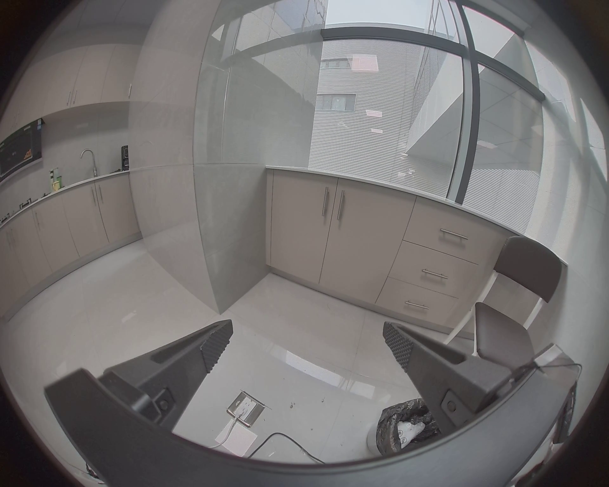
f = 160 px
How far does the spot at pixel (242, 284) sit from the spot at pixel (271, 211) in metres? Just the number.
0.493

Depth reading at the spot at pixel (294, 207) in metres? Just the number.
0.906

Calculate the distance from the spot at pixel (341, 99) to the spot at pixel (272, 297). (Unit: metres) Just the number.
1.559

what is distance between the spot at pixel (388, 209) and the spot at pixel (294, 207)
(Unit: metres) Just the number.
0.490

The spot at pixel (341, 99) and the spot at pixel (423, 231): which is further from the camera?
spot at pixel (341, 99)

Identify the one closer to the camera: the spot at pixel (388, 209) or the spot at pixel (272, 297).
spot at pixel (388, 209)

